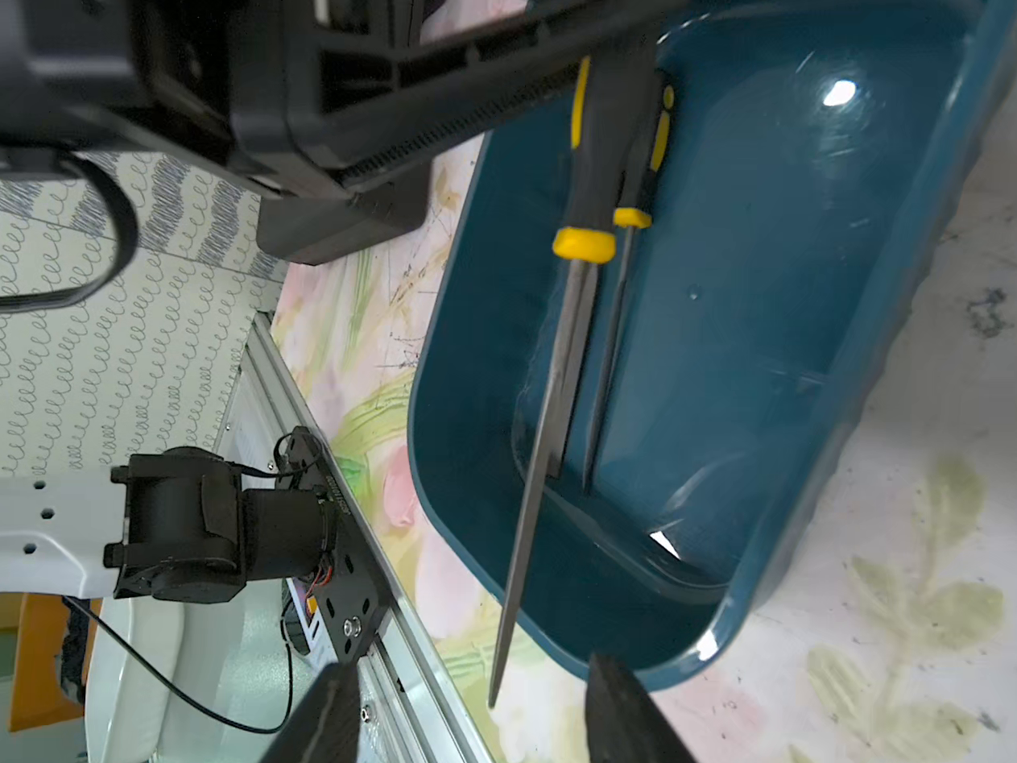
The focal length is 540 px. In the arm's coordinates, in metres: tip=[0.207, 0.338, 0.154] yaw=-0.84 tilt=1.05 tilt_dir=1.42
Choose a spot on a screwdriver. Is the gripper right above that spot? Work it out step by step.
Screwdriver: at (615, 82)
Spot straight below the gripper: (686, 640)
Gap right in the picture ≈ 0.026 m, after correcting for the viewing angle (in raw pixels, the point is left of the landing spot)
Gap up in the picture ≈ 0.113 m
Picture right, in the arm's axes = (cos(yaw), sin(yaw)) = (cos(-0.84), sin(-0.84)) = (0.667, -0.745)
Picture up, in the arm's axes = (-sin(yaw), cos(yaw)) = (0.745, 0.667)
Move = gap right · picture right + gap up · picture up = 0.026 · (0.667, -0.745) + 0.113 · (0.745, 0.667) = (0.102, 0.056) m
Target = tip + move = (0.207, 0.338) + (0.102, 0.056) = (0.309, 0.394) m
Length of the move = √(0.102² + 0.056²) = 0.116 m
Lined up (within 0.02 m)? 0.116 ≥ 0.02, so no
